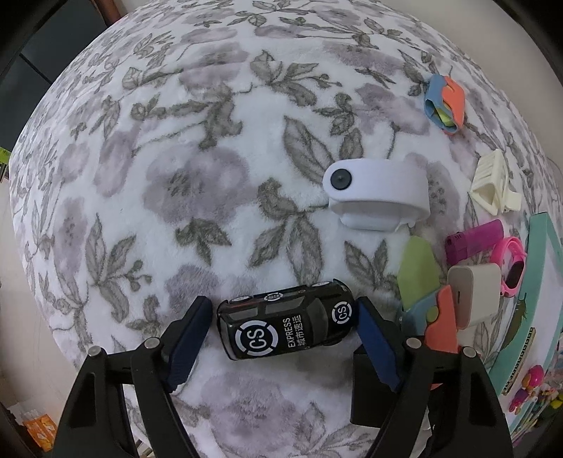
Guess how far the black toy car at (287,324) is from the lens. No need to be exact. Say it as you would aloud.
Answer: nine centimetres
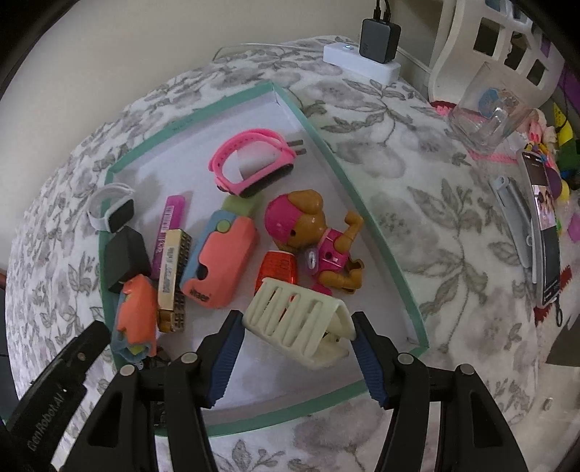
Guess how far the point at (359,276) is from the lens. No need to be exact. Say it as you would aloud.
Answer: thirteen centimetres
